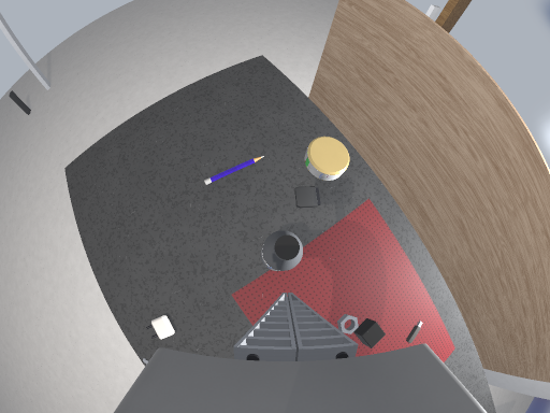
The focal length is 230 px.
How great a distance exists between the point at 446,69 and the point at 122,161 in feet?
2.524

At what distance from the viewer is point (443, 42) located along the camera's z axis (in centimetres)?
31.9

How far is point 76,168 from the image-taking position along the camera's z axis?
0.391m

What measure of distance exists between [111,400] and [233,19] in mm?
3493

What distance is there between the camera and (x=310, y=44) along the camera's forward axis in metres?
1.778

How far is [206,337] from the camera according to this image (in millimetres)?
333

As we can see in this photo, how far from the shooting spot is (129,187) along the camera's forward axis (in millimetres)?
393

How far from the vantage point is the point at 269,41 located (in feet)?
5.698

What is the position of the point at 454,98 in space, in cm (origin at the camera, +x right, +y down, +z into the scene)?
(43.8, -26.3, 38.5)

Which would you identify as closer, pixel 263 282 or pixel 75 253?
pixel 263 282

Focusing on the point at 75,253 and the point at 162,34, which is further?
the point at 162,34

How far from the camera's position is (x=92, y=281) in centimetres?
104.3

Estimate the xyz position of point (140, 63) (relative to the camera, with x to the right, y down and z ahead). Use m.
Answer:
(-1.254, -1.324, 1.557)

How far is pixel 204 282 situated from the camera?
0.361 meters

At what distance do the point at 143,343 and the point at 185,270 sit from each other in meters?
0.171

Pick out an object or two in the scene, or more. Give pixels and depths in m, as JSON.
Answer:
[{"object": "cube", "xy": [370, 332], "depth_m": 0.323}, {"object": "can", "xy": [327, 158], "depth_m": 0.409}, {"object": "plug", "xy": [307, 197], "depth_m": 0.410}, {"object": "nut", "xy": [350, 327], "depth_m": 0.352}, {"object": "bottle", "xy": [283, 251], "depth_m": 0.262}, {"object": "pencil", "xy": [231, 170], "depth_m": 0.412}]

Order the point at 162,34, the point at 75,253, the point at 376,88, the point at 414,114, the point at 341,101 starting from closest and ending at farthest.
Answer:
the point at 414,114 → the point at 376,88 → the point at 341,101 → the point at 75,253 → the point at 162,34

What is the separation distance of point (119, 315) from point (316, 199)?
436 mm
